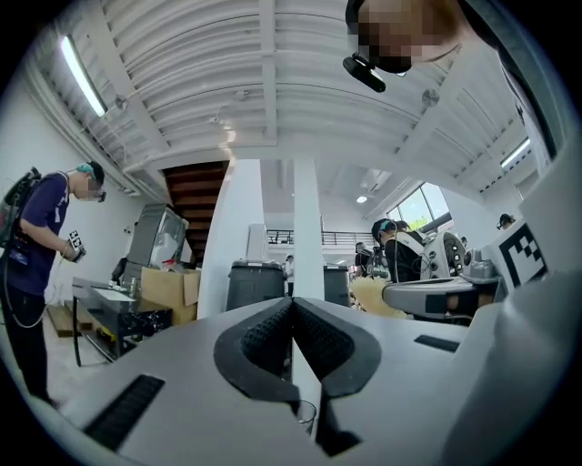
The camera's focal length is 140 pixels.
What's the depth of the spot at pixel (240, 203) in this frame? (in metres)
~2.117 metres
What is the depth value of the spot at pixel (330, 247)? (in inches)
~234.6 inches
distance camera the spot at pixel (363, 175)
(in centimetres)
~403.3 centimetres
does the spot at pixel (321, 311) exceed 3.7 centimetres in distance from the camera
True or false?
true
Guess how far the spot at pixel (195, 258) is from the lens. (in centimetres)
~320.5 centimetres
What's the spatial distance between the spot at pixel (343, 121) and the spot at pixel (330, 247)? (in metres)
~5.105 metres
